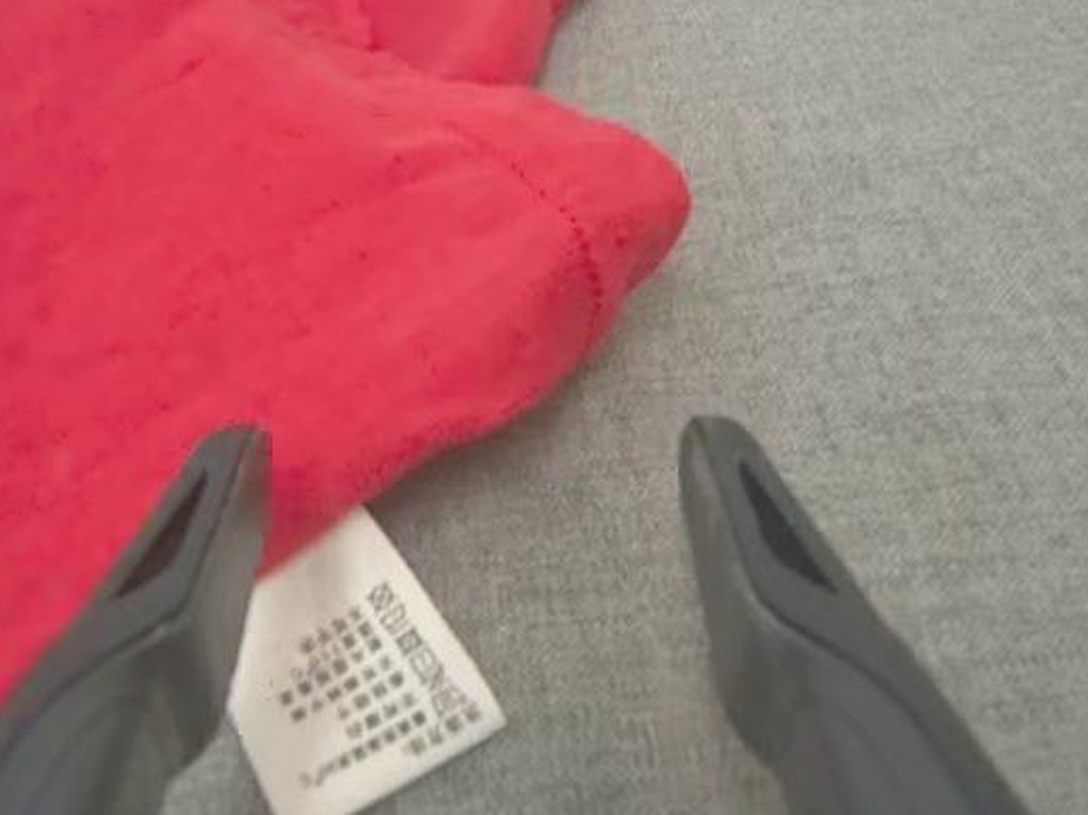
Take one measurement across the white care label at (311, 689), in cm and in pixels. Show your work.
Actual span ≈ 2.6 cm
Endpoints: (237, 734), (440, 612)
Span in pixels = √((440 - 237)² + (734 - 612)²) = 237 px
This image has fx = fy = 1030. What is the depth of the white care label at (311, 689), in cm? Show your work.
Distance = focal length × actual span / span in pixels = 1030 × 2.6 / 237 = 11.3 cm
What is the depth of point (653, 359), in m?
0.14
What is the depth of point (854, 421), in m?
0.13
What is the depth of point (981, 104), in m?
0.18
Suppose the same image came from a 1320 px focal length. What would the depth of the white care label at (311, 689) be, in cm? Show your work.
Distance = focal length × actual span / span in pixels = 1320 × 2.6 / 237 = 14.5 cm
